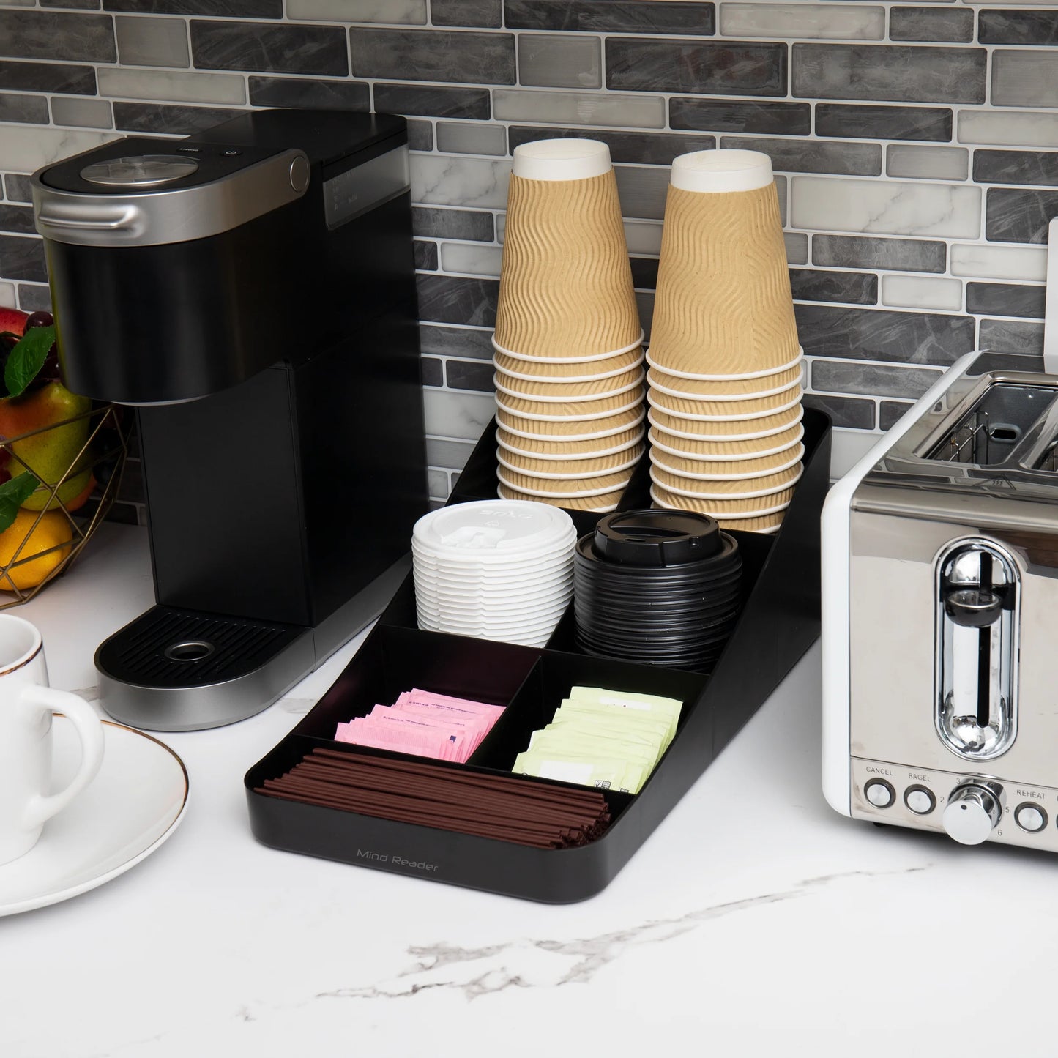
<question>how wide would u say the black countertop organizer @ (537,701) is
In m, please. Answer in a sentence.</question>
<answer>That'd be about 0.21 meters.</answer>
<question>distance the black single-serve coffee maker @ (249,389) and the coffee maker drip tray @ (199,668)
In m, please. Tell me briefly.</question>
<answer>Approximately 0.16 meters.</answer>
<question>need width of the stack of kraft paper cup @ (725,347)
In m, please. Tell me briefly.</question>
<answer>Just about 0.08 meters.</answer>
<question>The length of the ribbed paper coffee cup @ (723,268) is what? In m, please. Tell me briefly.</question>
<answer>0.12 meters.</answer>
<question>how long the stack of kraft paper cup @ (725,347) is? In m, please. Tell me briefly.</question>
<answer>Probably 0.21 meters.</answer>
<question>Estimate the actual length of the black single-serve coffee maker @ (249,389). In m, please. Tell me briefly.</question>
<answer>0.33 meters end to end.</answer>
